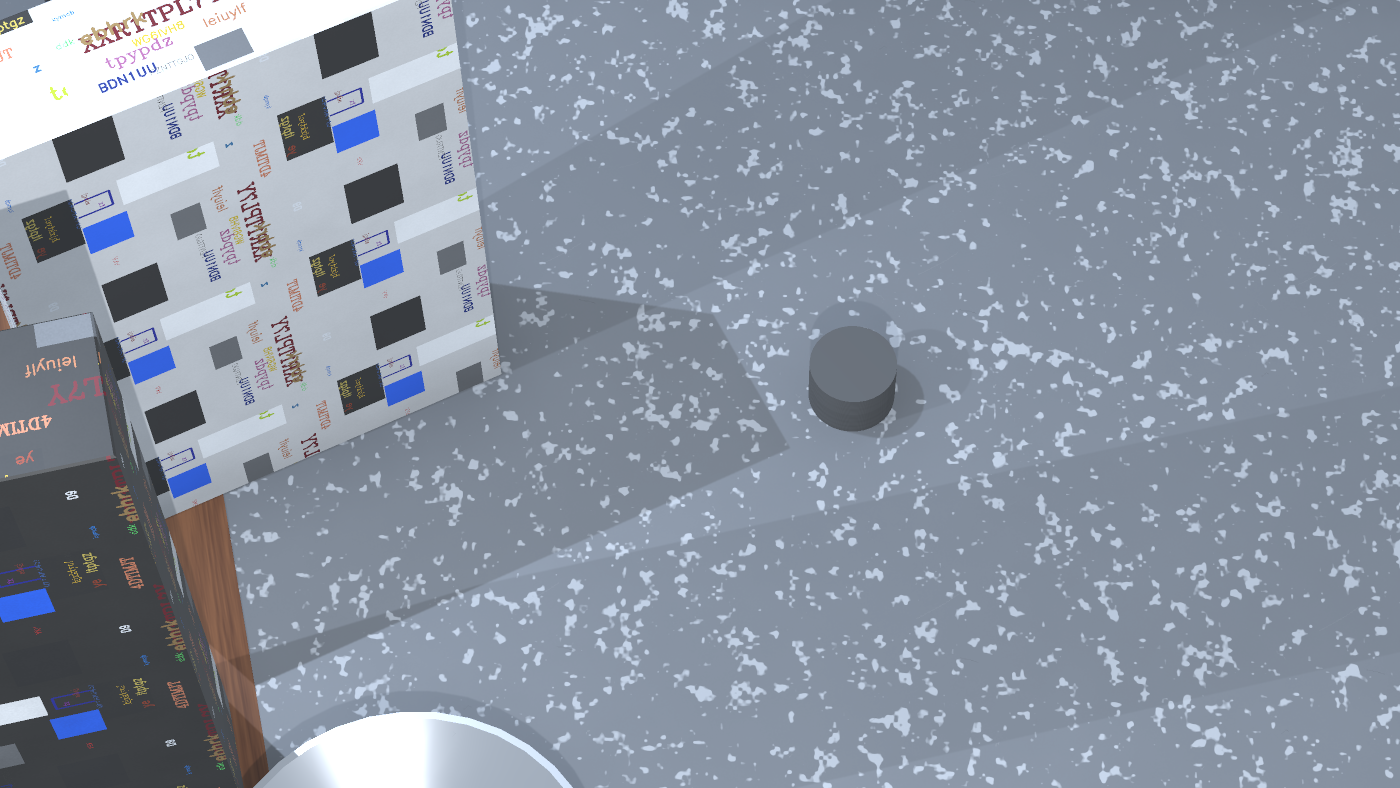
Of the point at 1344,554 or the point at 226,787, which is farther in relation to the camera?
the point at 1344,554

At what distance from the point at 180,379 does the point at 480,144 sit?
0.229 meters

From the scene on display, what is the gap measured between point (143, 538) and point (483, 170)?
1.347 feet

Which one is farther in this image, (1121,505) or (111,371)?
(1121,505)

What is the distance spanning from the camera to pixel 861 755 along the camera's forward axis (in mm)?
1294

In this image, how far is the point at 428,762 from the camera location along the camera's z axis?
1280 millimetres

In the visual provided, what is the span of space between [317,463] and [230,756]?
160 millimetres

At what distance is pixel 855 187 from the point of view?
1.425 meters

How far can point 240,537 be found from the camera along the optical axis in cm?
134.5

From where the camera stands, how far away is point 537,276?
1405mm

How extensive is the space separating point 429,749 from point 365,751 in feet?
0.083

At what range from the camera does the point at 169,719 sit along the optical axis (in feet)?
3.877

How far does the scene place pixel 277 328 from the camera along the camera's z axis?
126.7 cm

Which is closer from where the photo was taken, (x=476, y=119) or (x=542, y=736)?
(x=542, y=736)

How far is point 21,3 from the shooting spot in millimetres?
1479

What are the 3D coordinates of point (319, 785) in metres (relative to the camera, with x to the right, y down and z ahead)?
(-0.151, 0.155, 1.274)

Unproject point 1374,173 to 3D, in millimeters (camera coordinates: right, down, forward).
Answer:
(299, -98, 1425)
